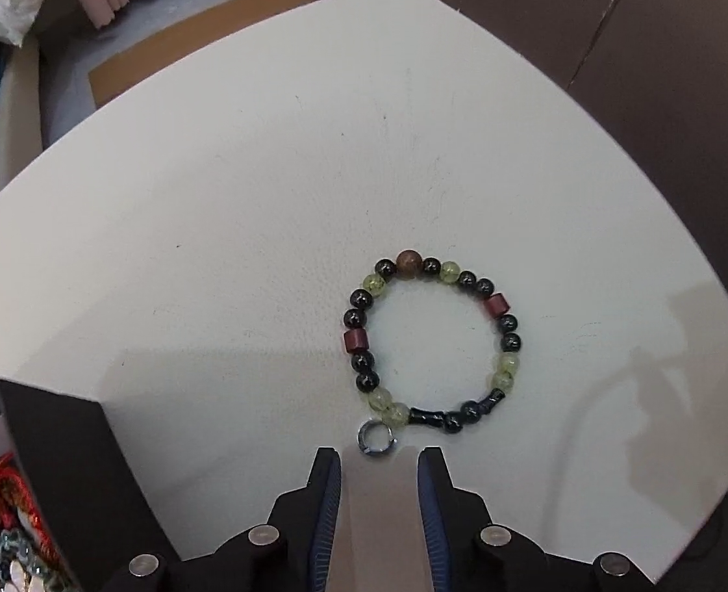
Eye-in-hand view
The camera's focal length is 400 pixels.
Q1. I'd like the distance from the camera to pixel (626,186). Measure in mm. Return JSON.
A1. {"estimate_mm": 165}

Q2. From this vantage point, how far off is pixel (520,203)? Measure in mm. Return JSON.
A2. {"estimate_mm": 160}

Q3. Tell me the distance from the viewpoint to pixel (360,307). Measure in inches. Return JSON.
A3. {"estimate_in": 5.5}

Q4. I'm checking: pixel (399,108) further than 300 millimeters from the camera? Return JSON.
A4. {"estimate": false}

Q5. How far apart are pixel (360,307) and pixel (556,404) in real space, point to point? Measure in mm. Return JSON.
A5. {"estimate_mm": 80}

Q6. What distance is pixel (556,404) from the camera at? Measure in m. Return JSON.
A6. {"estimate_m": 0.131}

